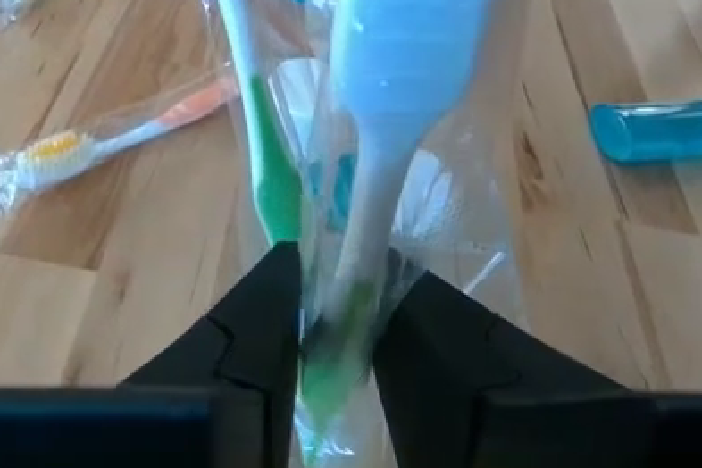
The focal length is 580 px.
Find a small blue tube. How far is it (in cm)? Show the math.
Pixel: (676, 131)
Edges: (678, 103), (681, 160)
Size in the image = sqrt((681 - 678)^2 + (160 - 103)^2) = 57 px
True size ≈ 3.0 cm
Depth = focal length * true size / size in the image = 580 * 3.0 / 57 = 30.5 cm
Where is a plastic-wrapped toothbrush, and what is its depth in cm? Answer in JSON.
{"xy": [16, 174], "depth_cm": 23.0}
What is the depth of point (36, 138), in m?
0.25
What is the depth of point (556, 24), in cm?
36.1
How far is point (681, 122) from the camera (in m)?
0.29
